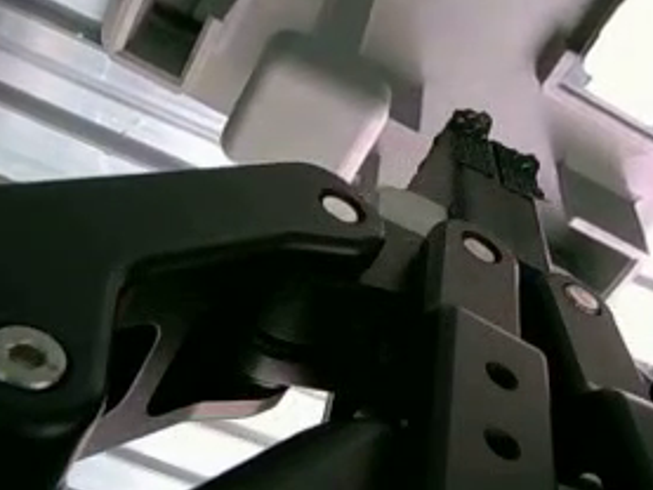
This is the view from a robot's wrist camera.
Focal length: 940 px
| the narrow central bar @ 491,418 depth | 85 mm |
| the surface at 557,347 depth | 113 mm |
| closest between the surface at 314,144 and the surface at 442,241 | the surface at 442,241 |
